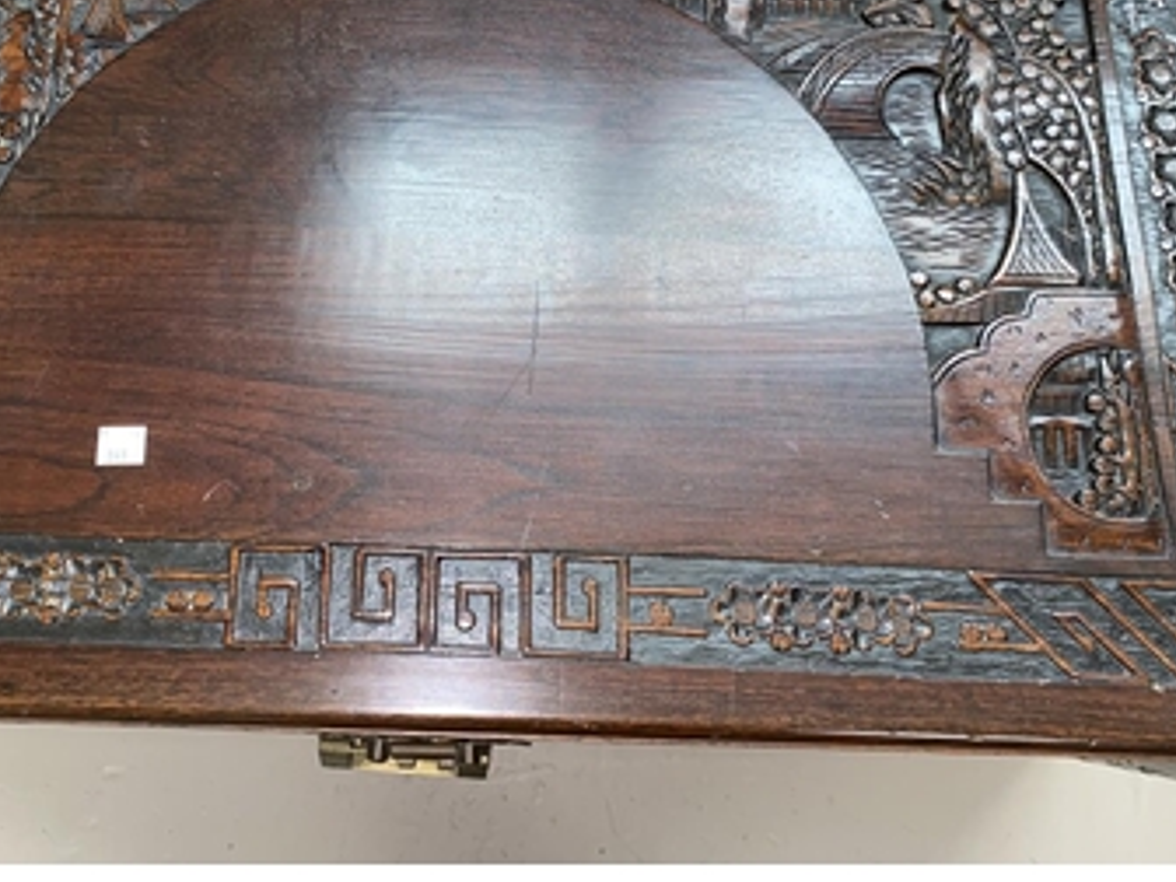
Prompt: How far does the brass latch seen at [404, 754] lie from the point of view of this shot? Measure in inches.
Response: 39.2 inches.

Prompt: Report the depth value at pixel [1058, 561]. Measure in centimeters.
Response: 89.5 centimeters.

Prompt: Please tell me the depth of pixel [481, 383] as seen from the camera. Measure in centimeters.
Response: 91.8 centimeters.

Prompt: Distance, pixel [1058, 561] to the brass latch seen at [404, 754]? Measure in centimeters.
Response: 36.7 centimeters.

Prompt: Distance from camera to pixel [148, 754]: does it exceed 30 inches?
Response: Yes.

